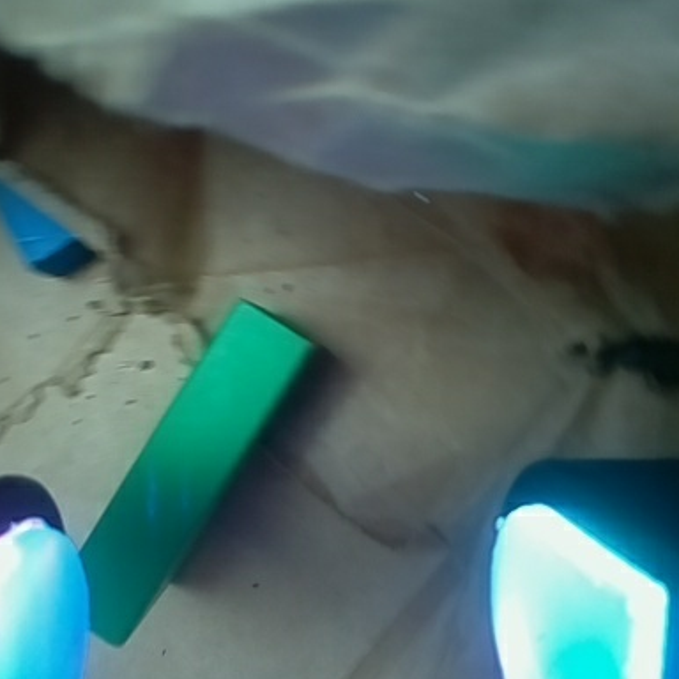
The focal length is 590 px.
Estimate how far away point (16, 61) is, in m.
0.121
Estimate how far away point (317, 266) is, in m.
0.128
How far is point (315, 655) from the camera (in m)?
0.113
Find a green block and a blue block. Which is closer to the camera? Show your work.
Green block: pixel (198, 467), depth ≈ 9.6 cm
Blue block: pixel (32, 228), depth ≈ 12.5 cm
Compare the depths: 9.6 < 12.5
Closer to the camera: green block
